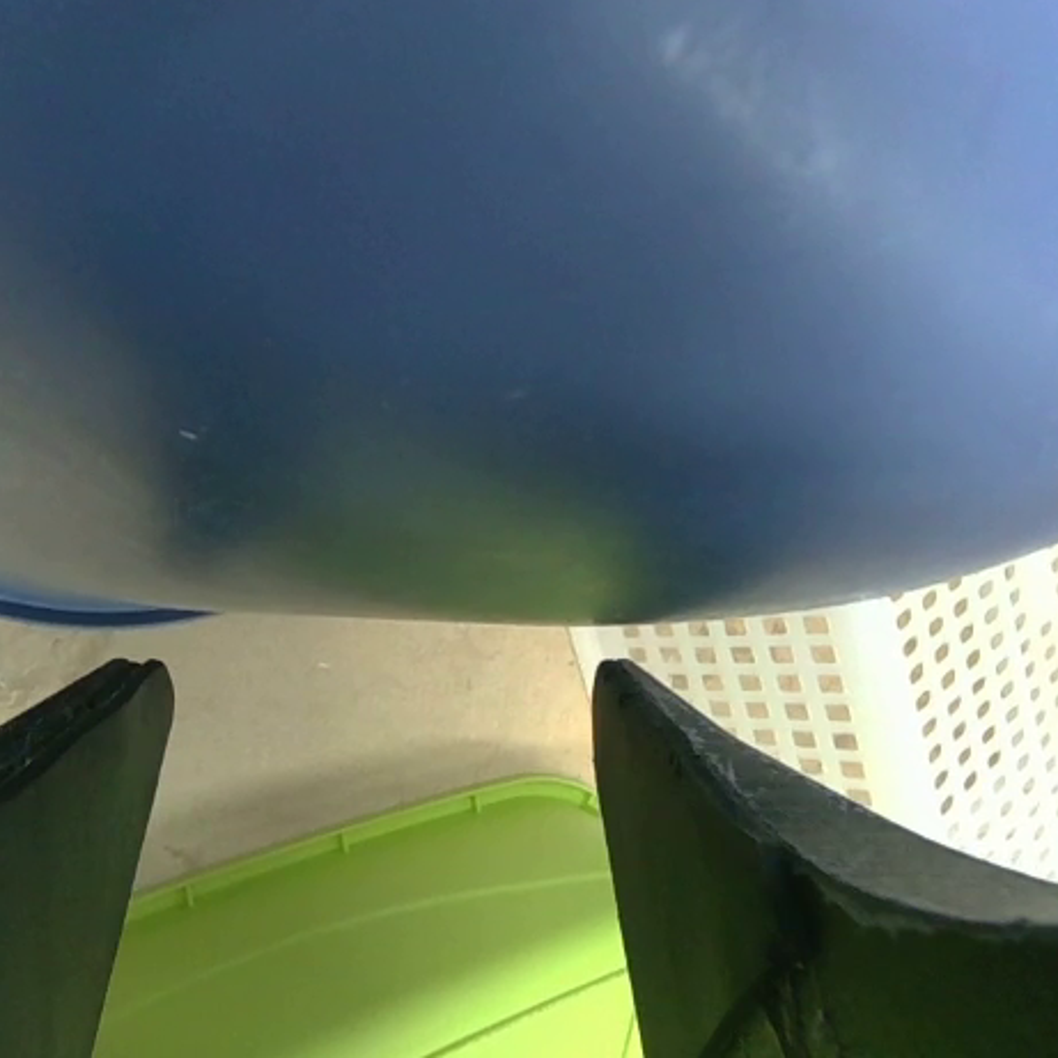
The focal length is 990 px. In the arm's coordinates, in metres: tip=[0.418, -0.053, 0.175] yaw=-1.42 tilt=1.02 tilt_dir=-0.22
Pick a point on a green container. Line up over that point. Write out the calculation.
Green container: pixel (409, 937)
Going straight down, the gripper lands at: (113, 635)
Gap right in the picture ≈ 0.070 m
Gap up in the picture ≈ -0.081 m
Picture right, in the arm's axes = (cos(yaw), sin(yaw)) = (cos(-1.42), sin(-1.42)) = (0.150, -0.989)
Picture up, in the arm's axes = (-sin(yaw), cos(yaw)) = (0.989, 0.150)
Move = gap right * picture right + gap up * picture up = 0.070 * (0.150, -0.989) + (-0.081) * (0.989, 0.150) = (-0.070, -0.081) m
Goal = tip + move = (0.418, -0.053) + (-0.070, -0.081) = (0.348, -0.134) m
Distance to move = sqrt((-0.070)^2 + (-0.081)^2) = 0.107 m
Lined up before moving (within 0.02 m)? 0.107 >= 0.02, so no
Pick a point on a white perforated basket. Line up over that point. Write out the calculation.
White perforated basket: pixel (976, 701)
Going straight down, the gripper lands at: (113, 635)
Gap right in the picture ≈ 0.263 m
Gap up in the picture ≈ -0.024 m
Picture right, in the arm's axes = (cos(yaw), sin(yaw)) = (cos(-1.42), sin(-1.42)) = (0.150, -0.989)
Picture up, in the arm's axes = (-sin(yaw), cos(yaw)) = (0.989, 0.150)
Move = gap right * picture right + gap up * picture up = 0.263 * (0.150, -0.989) + (-0.024) * (0.989, 0.150) = (0.016, -0.264) m
Goal = tip + move = (0.418, -0.053) + (0.016, -0.264) = (0.434, -0.317) m
Distance to move = sqrt(0.016^2 + (-0.264)^2) = 0.264 m
Lined up before moving (within 0.02 m)? 0.264 >= 0.02, so no
